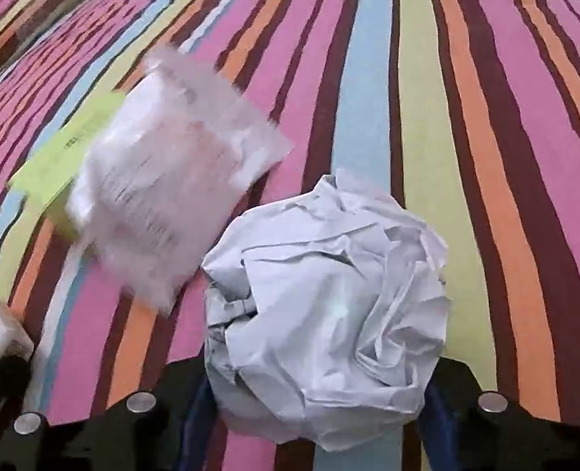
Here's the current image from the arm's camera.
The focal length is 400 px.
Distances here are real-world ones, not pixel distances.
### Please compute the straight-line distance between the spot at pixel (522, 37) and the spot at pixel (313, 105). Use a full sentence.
The straight-line distance between the spot at pixel (522, 37) and the spot at pixel (313, 105) is 19.0 centimeters.

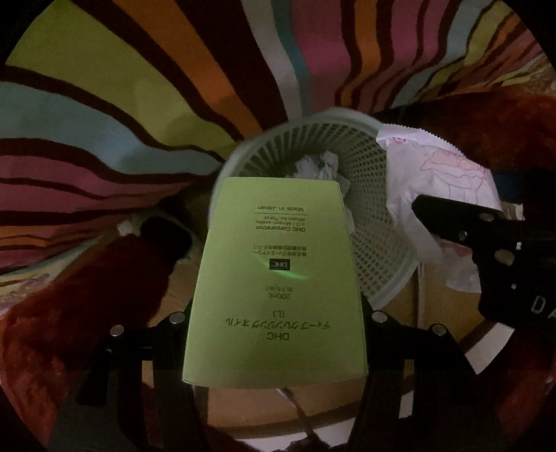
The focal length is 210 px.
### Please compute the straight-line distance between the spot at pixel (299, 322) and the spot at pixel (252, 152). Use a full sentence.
The straight-line distance between the spot at pixel (299, 322) and the spot at pixel (252, 152) is 16.5 centimeters.

